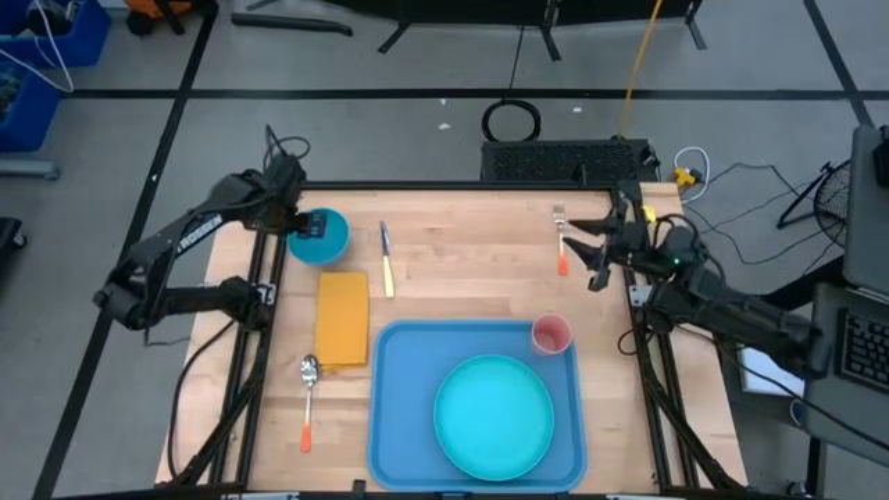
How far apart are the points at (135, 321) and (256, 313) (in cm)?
29.3
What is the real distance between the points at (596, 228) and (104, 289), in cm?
84.4
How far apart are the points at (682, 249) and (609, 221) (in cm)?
13.8
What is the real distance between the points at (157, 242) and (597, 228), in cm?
76.0
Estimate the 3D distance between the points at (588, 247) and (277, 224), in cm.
61.3
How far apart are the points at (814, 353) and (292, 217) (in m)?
1.024
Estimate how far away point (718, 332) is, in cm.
87.9
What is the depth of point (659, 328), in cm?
93.9
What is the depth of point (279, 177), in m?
0.845
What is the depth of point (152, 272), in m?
0.668
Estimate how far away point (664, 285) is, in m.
0.928
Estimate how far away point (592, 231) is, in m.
0.870
